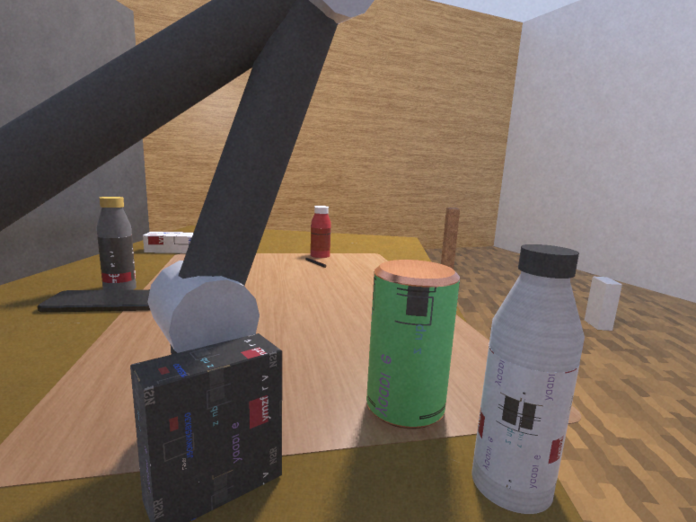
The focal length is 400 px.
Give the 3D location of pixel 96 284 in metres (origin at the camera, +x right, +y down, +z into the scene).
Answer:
(-0.393, 0.036, 0.631)

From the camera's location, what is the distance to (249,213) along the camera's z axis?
0.856 feet

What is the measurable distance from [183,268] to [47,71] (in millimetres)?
865

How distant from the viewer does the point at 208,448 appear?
222 millimetres

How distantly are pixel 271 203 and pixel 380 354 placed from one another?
139mm

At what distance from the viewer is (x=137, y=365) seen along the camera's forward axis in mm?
214

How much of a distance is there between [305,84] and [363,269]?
1.789ft

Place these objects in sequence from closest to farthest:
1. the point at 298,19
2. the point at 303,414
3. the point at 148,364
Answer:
the point at 148,364, the point at 298,19, the point at 303,414

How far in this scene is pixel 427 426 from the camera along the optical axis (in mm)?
316

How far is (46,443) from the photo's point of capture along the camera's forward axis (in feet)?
0.922

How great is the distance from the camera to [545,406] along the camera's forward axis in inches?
8.75

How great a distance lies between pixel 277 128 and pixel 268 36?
5.9cm

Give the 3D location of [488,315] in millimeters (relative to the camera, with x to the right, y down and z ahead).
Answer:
(901, 350, 2550)

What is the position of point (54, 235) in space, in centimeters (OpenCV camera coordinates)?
(-63.8, -5.5, 87.8)

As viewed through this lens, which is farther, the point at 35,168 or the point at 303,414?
the point at 303,414

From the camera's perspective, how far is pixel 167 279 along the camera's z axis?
270 mm

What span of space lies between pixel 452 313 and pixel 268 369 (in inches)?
5.57

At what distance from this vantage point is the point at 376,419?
1.058 feet

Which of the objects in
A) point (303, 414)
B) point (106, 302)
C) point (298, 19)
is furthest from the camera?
point (106, 302)

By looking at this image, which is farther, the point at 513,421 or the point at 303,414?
the point at 303,414

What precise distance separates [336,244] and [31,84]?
2.318ft

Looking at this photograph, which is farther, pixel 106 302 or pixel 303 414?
pixel 106 302

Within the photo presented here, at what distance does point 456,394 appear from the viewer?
0.362 metres
